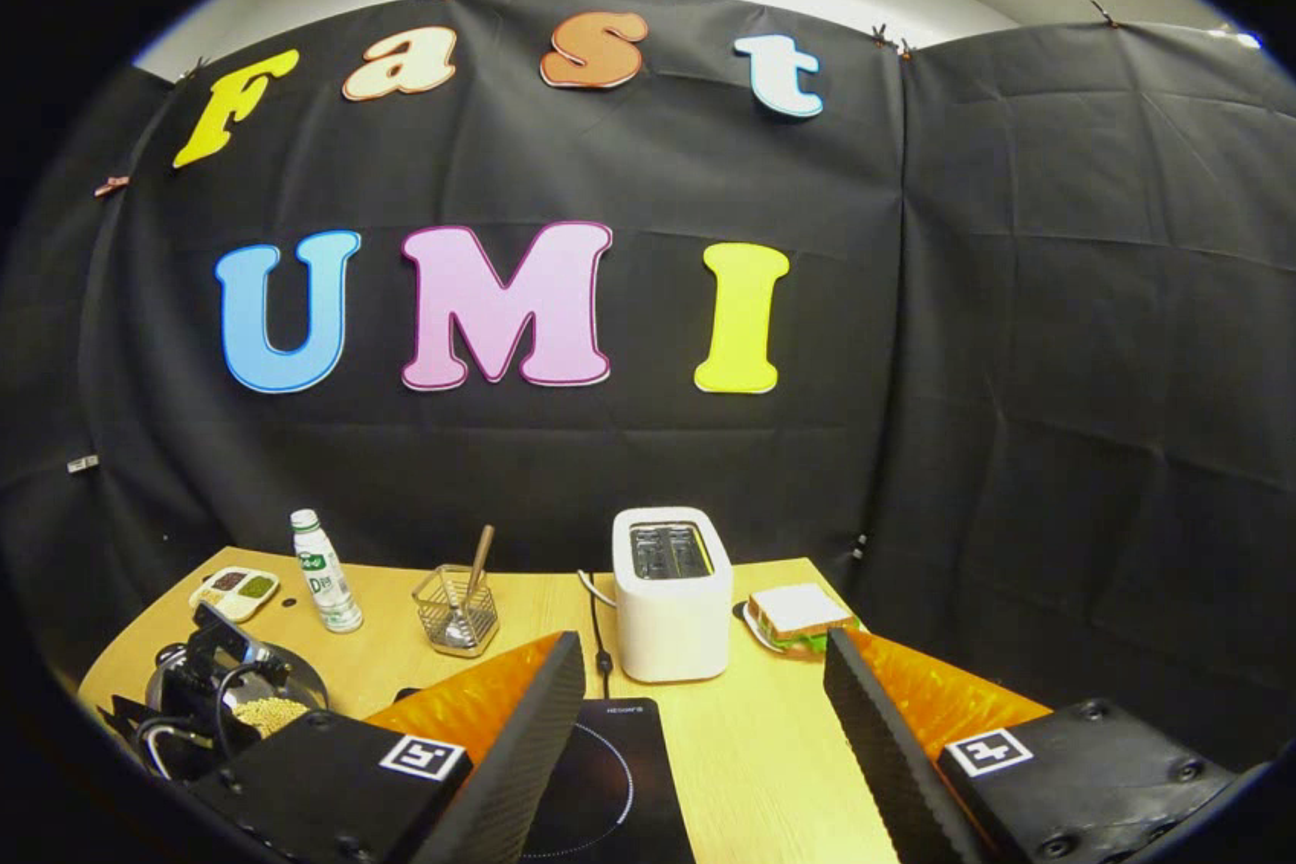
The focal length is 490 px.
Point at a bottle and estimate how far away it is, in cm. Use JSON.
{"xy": [324, 574], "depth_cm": 46.5}
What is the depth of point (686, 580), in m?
0.471
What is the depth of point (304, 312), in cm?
65.4
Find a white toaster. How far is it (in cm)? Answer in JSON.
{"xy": [670, 556], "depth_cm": 52.3}
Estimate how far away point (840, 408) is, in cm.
99.7
